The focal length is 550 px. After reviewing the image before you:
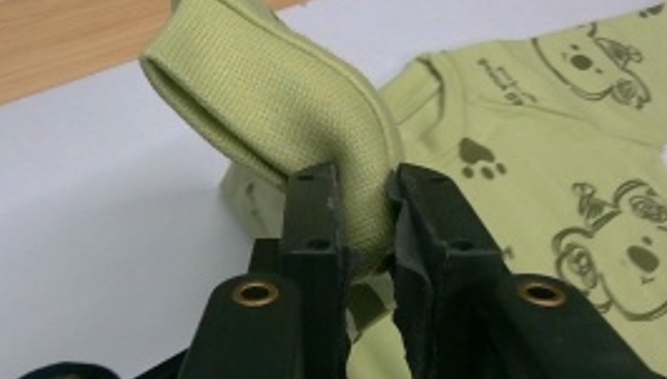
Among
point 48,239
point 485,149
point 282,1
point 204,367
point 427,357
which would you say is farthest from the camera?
point 282,1

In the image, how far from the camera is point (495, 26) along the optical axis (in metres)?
0.373

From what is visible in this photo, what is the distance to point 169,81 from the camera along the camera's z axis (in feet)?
0.369

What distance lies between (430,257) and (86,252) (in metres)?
0.195

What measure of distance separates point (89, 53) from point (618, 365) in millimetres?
330

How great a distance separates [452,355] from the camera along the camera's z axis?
0.283 ft

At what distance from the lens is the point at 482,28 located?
36.8 centimetres

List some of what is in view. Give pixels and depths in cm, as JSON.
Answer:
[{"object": "sleeve", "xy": [282, 89], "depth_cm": 10.7}]

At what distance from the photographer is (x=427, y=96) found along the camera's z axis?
314mm

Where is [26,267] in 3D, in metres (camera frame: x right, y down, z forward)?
(-0.131, 0.033, 0.227)

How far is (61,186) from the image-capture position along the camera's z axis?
0.251 m

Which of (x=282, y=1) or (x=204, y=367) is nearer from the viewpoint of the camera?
(x=204, y=367)

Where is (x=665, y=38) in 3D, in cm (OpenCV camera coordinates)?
(23.6, -10.6, 39.6)

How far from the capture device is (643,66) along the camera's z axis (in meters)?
0.375

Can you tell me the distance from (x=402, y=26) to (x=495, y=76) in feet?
0.222

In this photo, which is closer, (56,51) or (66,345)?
(66,345)

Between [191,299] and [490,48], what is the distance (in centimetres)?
23.8

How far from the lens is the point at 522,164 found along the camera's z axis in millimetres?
305
